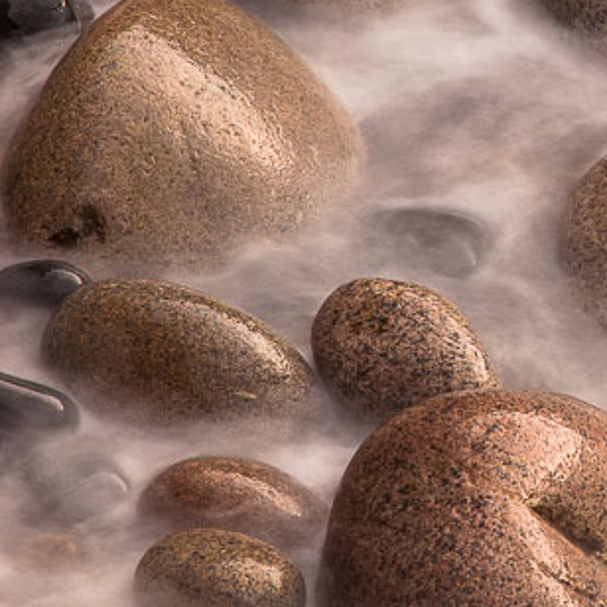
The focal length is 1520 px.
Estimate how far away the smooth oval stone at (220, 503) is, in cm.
286.9
